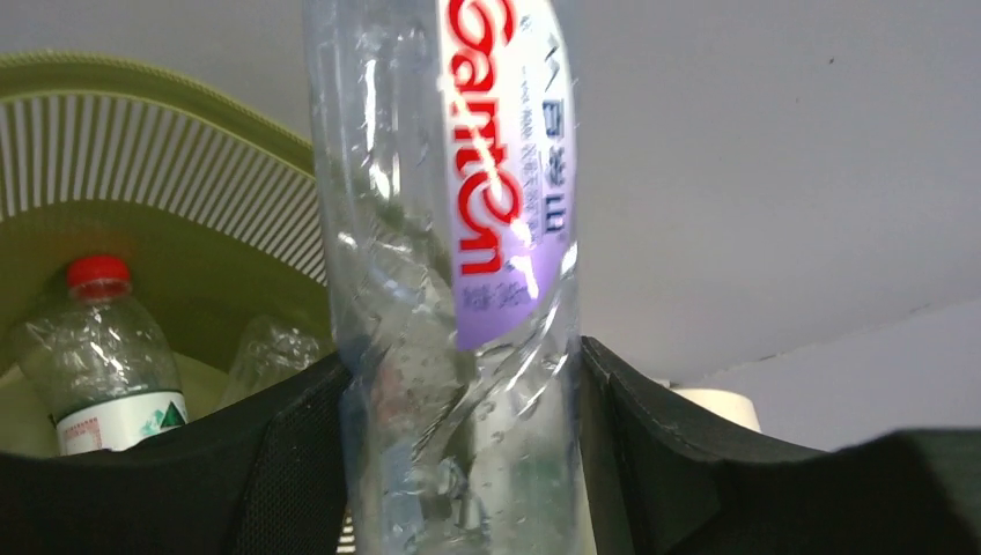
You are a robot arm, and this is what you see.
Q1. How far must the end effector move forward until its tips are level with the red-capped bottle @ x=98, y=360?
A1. The red-capped bottle @ x=98, y=360: 0.084 m.

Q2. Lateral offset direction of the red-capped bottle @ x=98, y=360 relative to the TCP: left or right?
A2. Hmm, left.

